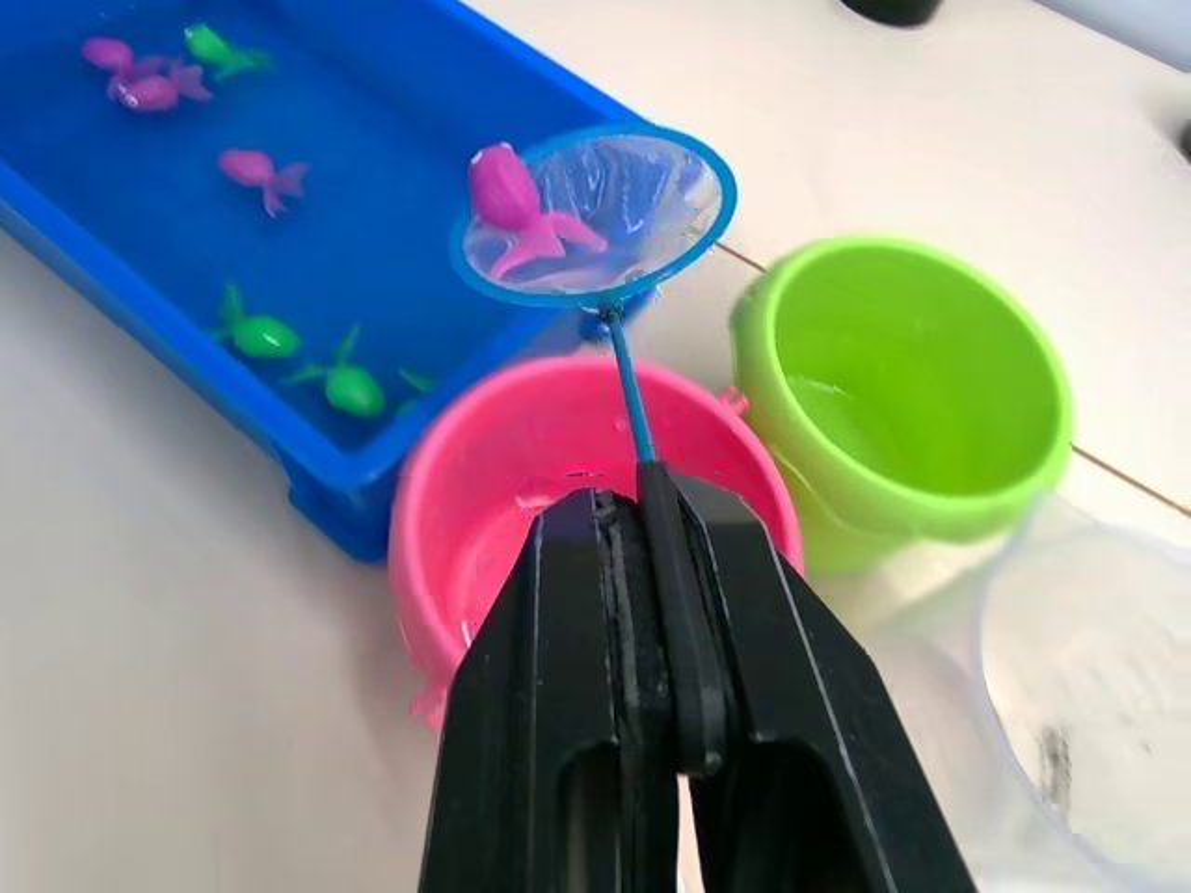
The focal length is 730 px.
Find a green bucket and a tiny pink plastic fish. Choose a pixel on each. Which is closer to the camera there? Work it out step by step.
Green bucket: at (907, 391), depth ≈ 30.4 cm
Tiny pink plastic fish: at (507, 199), depth ≈ 20.1 cm
Depths: 20.1 < 30.4
Closer: tiny pink plastic fish
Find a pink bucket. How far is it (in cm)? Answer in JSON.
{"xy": [540, 432], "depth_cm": 23.8}
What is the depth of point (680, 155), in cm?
19.4
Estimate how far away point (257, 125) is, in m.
0.341
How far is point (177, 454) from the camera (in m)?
0.271
